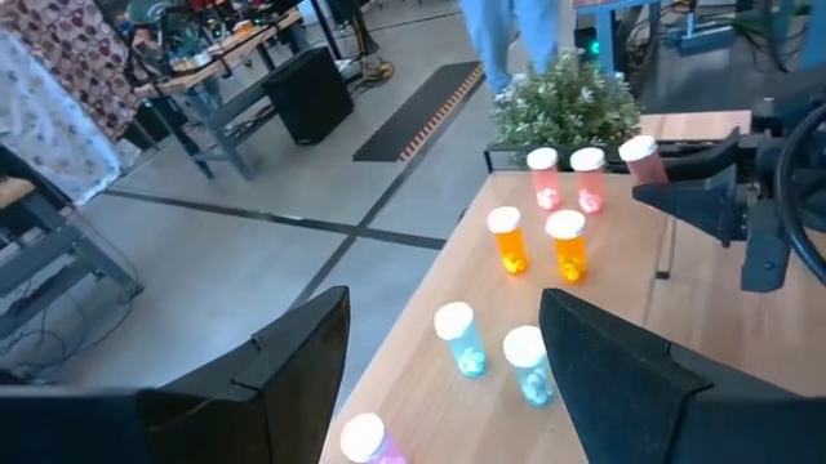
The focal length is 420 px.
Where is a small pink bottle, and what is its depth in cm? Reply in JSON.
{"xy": [589, 156], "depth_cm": 37.8}
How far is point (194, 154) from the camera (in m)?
3.418
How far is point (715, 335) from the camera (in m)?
0.426
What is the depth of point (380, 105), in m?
3.440
